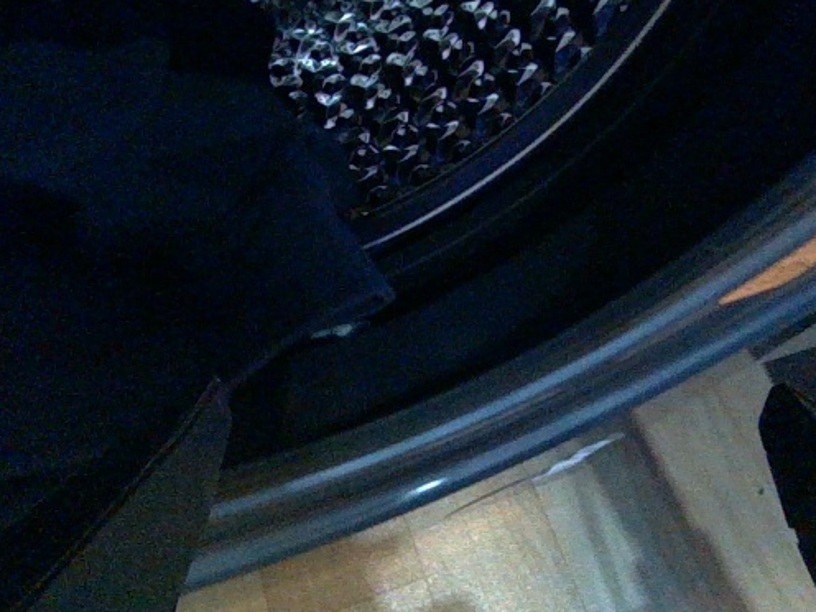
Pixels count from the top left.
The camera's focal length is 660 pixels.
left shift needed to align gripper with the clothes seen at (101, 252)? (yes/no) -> yes
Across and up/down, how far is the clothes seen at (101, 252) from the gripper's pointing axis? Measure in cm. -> left 12.5 and down 4.0
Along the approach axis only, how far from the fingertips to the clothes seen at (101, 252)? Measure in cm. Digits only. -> 12.5
